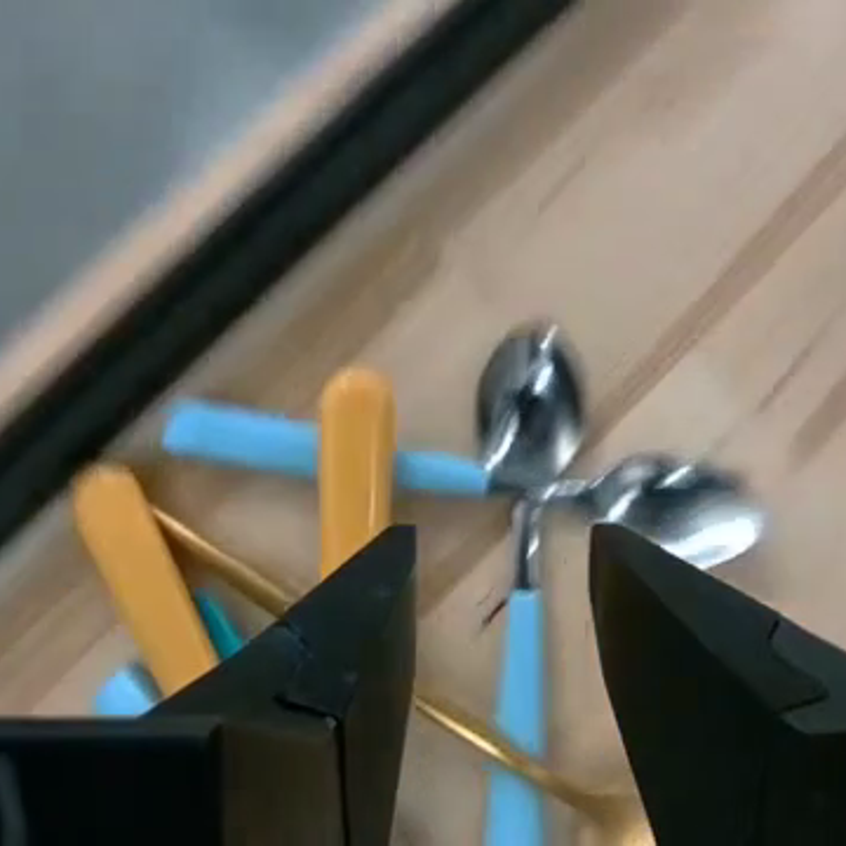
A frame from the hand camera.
To tow the light-blue handle at pixel 217,433 closer to the centre of the photo, which side of it should the rope be tied to, left or right?
right
Were the light-blue handle at pixel 217,433 dragged directly toward the gripper, would it drift left or right in this view?
right
